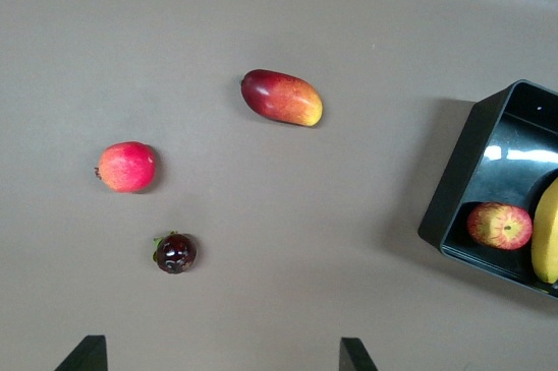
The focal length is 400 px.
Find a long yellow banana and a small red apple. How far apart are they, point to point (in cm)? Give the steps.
Long yellow banana: pixel (553, 208), depth ≈ 57.0 cm
Small red apple: pixel (499, 225), depth ≈ 54.4 cm
Offset across the image ≈ 9.8 cm
Depth offset = 57.0 − 54.4 = 2.6 cm
Distance = √(offset across the image² + depth offset²) = √(9.8² + 2.6²) = 10.1 cm
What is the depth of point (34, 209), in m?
0.631
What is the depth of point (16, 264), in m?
0.642
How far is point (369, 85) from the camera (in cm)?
59.3
